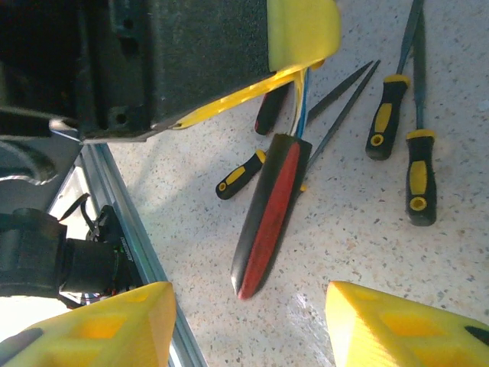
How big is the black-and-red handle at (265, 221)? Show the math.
Real size ≈ 6.5 cm
Edges: (240, 299), (294, 137)
Apparent size = √((294 - 240)² + (299 - 137)²) = 171 px
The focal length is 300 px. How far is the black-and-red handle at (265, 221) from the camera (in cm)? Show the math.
Distance = focal length · real size / apparent size = 300 · 6.5 / 171 = 11.4 cm
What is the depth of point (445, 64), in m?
0.20
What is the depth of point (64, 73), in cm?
8.0
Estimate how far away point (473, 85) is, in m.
0.19
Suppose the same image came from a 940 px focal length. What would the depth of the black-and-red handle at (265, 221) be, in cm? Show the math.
Distance = focal length · real size / apparent size = 940 · 6.5 / 171 = 35.7 cm
